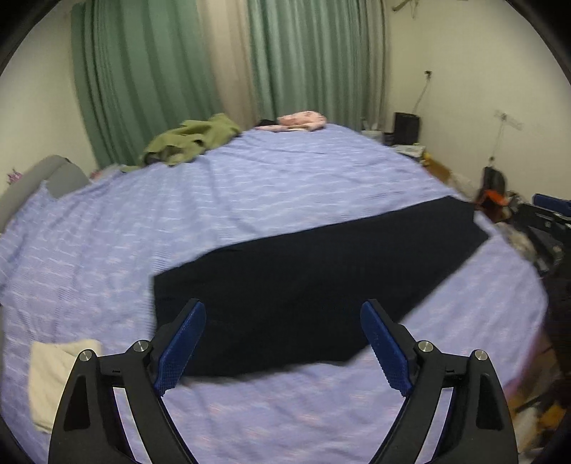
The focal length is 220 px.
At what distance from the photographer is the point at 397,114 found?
6.306 feet

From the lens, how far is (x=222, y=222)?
0.549m

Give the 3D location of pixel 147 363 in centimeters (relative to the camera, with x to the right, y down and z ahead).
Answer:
(-5.1, 4.6, 6.2)

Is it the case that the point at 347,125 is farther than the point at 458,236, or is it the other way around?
the point at 347,125

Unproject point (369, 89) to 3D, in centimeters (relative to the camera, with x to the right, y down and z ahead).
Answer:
(100.6, -178.6, 194.5)

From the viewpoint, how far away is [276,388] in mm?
275

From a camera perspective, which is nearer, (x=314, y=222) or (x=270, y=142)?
(x=314, y=222)

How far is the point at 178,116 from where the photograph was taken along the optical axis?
1632mm

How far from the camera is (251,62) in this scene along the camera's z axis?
1481mm

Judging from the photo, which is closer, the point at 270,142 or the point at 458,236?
the point at 458,236

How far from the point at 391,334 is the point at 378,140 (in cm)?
267.0

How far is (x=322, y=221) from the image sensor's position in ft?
1.746

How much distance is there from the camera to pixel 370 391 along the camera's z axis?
252 mm

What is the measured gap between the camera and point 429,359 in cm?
6.1

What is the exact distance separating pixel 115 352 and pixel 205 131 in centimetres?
114.5

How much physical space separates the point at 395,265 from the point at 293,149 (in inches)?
28.50

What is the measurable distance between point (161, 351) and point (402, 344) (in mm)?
94

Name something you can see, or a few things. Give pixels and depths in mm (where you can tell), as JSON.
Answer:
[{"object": "lilac bedsheet", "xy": [221, 200], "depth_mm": 626}, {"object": "cream cloth", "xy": [57, 378]}, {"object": "black pants", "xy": [314, 275], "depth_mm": 410}]
